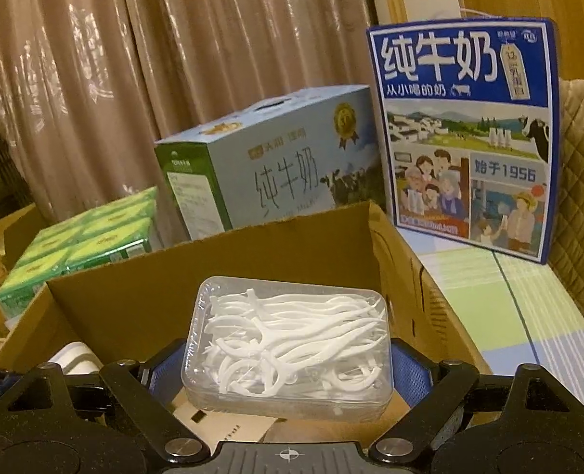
measured distance point (404, 40) to the checked cloth at (525, 309)	32.6 centimetres.
farther one between the checked cloth at (525, 309) and point (431, 124)	Point (431, 124).
sensor-to-point (236, 33) distance	115.5 centimetres.
